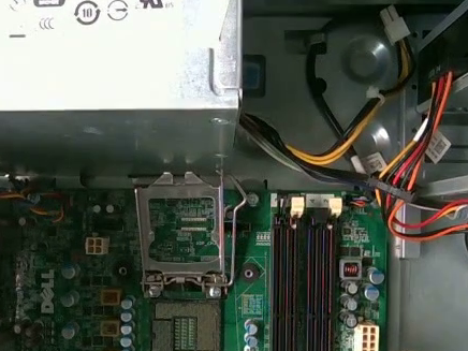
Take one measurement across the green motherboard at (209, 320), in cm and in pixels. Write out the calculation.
Physical span ≈ 22.1 cm
Edges: (14, 320), (384, 320)
Span in the image = 384 - 14 = 370 px
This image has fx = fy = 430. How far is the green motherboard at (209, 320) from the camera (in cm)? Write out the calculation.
Depth = focal length · physical span / span in the image = 430 · 22.1 / 370 = 25.7 cm
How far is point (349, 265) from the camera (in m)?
0.24
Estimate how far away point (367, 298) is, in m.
0.24
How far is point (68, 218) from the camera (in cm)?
25.4
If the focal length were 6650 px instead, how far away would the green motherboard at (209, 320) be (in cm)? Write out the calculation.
Depth = focal length · physical span / span in the image = 6650 · 22.1 / 370 = 397.2 cm
